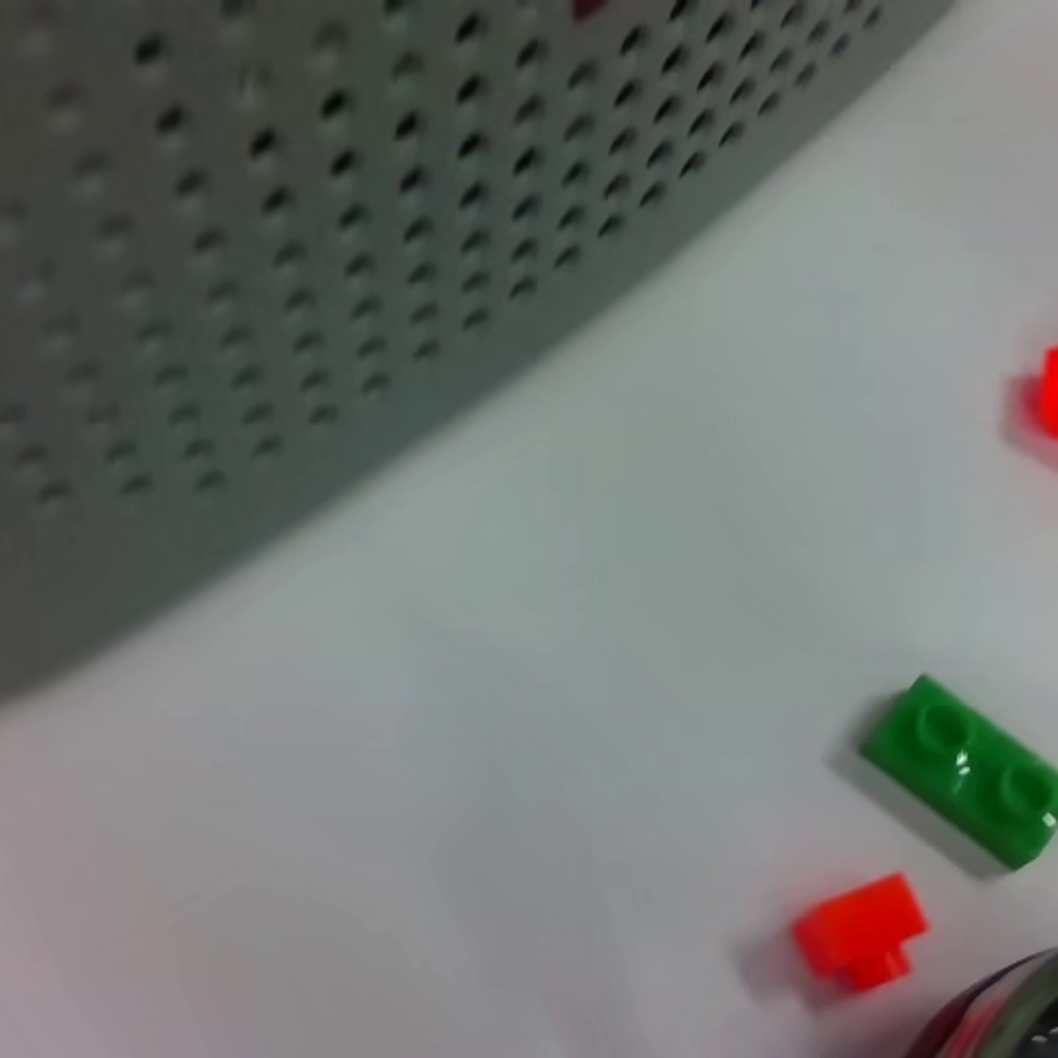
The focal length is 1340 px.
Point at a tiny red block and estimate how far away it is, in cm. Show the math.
Position in the image: (858, 933)
Endpoints: (804, 963), (922, 914)
Size in the image = sqrt((922 - 804)^2 + (963 - 914)^2) = 128 px
Real size ≈ 2.1 cm
Distance = focal length * real size / size in the image = 1340 * 2.1 / 128 = 22.0 cm
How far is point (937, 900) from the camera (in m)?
0.226
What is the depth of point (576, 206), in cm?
22.4
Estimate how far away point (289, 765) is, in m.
0.233
